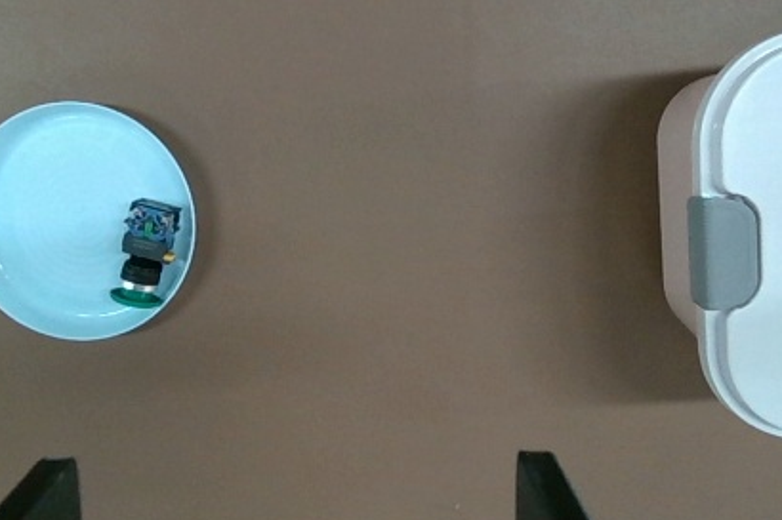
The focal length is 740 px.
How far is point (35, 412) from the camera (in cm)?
59.9
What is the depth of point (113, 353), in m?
0.59
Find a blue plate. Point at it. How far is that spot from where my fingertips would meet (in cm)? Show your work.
Where the fingertips would meet: pixel (302, 468), depth ≈ 16.4 cm
Blue plate: pixel (52, 180), depth ≈ 57.3 cm
Forward = object depth - fingertip depth = 57.3 - 16.4 = 40.9 cm
Right of the fingertips ≈ -22.1 cm
Down from the fingertips ≈ -7.0 cm
Straight-line distance = √(forward² + right² + down²) = √(40.9² + (-22.1)² + (-7.0)²) = 47.0 cm
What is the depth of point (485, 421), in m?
0.59
